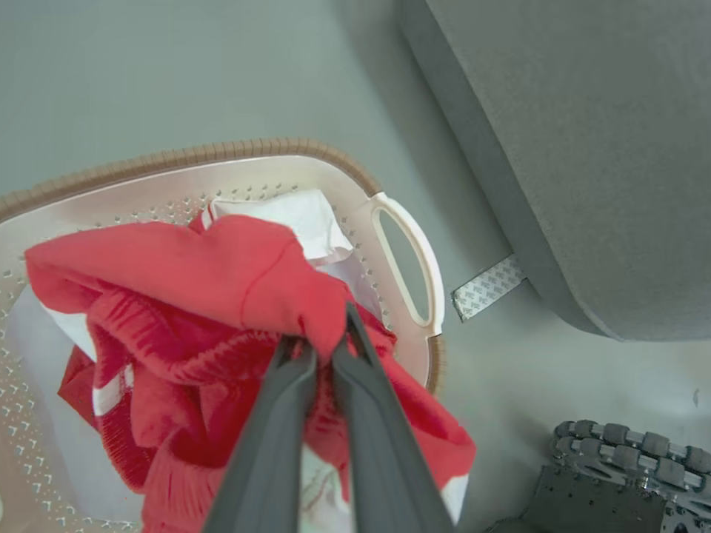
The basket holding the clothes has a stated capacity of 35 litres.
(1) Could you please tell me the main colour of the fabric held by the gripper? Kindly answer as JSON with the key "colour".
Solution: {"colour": "red"}
(2) How far does the camera sit from the spot near x=619, y=148? No need to be exact.
Solution: Approximately 13 in.
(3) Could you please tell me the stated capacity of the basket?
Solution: 35 litres
(4) How far does the floor near x=64, y=73 lie from the point of view of this shot? No need to be exact.
Solution: The camera is 13 in from the floor near x=64, y=73.
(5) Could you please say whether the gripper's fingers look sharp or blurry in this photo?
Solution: Somewhat blurry
(6) Tell me the distance from the viewpoint to pixel x=653, y=349. No need to be exact.
Solution: Pixel x=653, y=349 sits about 25 in away.
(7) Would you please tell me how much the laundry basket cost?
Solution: I'm sorry, but I can't tell the basket's price from the photo.
